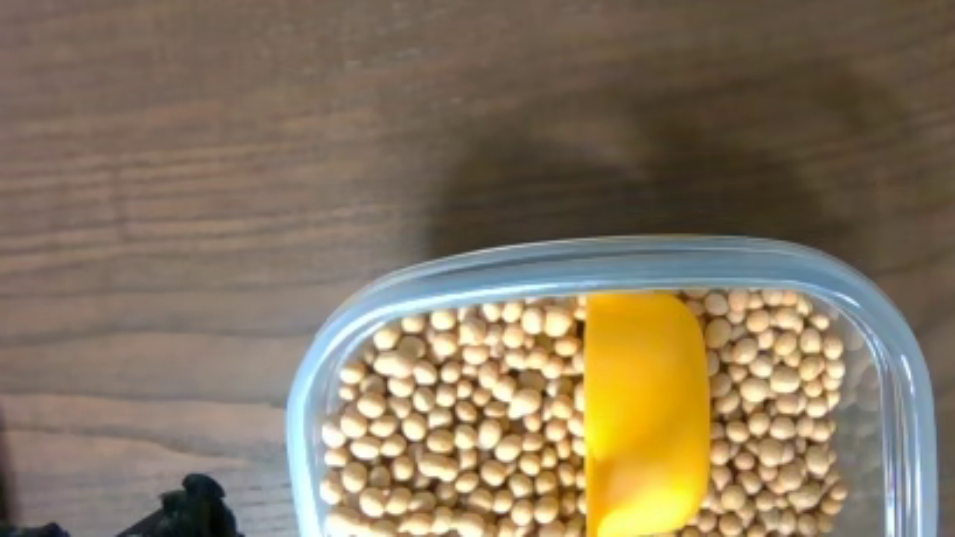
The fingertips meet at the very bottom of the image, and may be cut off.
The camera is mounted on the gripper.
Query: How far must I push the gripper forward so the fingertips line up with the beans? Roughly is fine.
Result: 3 inches
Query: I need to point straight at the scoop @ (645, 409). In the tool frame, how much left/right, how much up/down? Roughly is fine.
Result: Right by 1 inch, down by 2 inches
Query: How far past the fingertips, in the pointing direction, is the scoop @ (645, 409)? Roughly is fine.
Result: 4 inches
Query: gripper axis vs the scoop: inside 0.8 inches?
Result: No
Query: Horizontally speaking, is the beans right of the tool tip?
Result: No
